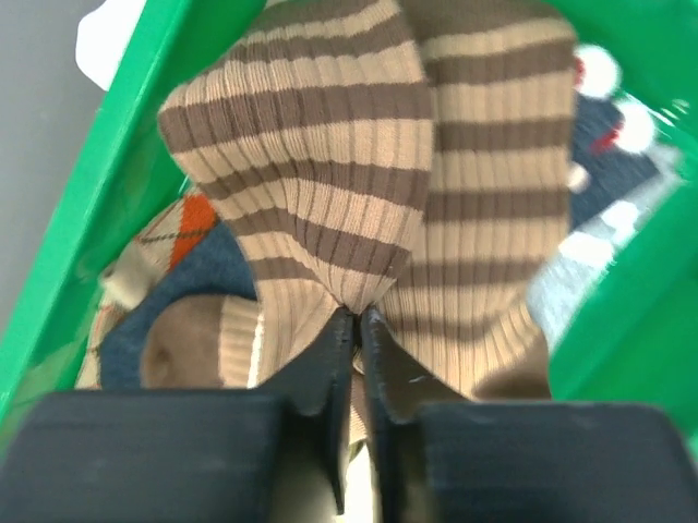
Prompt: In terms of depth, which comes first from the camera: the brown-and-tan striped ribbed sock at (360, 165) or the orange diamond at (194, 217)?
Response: The brown-and-tan striped ribbed sock is the nearer one.

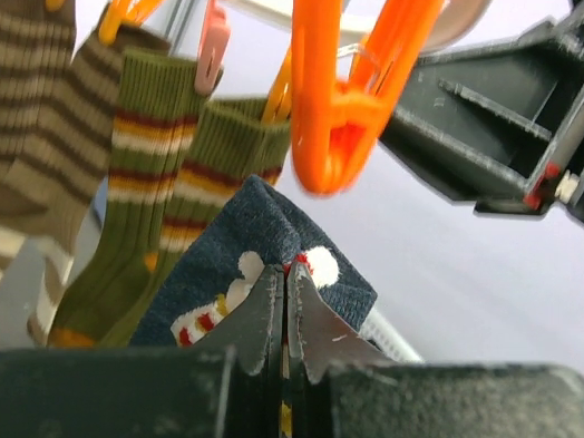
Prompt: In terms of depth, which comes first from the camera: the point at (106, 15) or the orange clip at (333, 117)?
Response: The orange clip at (333, 117) is the nearer one.

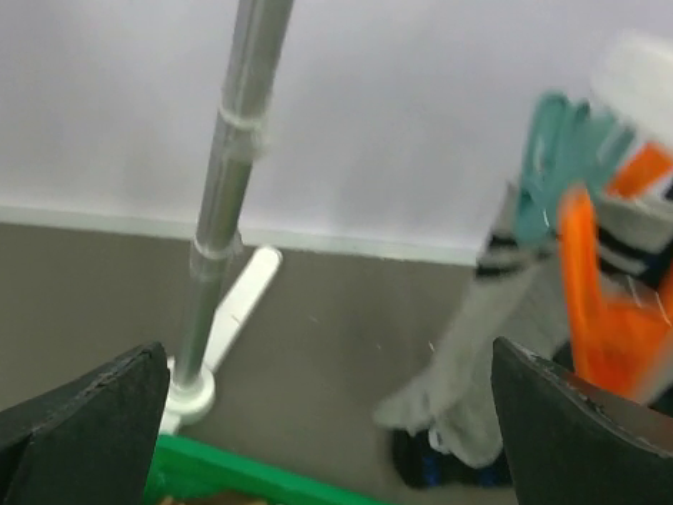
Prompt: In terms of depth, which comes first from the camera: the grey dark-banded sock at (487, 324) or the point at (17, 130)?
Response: The grey dark-banded sock at (487, 324) is the nearer one.

